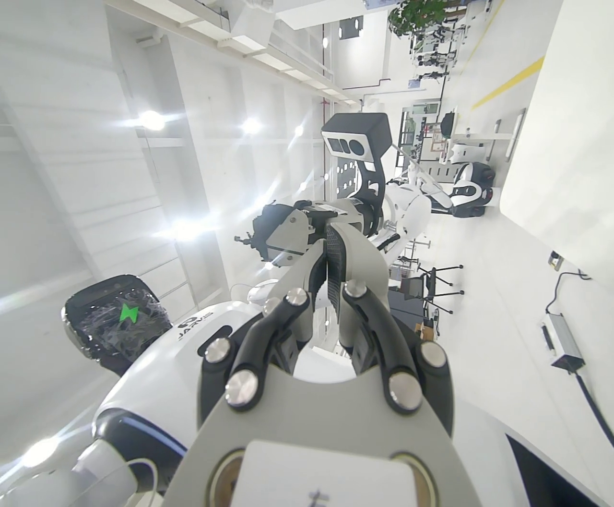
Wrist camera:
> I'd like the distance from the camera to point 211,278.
4.91 m
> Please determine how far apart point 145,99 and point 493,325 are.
5.68 m
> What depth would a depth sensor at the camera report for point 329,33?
6.05 m
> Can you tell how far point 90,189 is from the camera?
3.01 m
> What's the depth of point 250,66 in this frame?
4.58 m
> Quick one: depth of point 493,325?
1.97 m
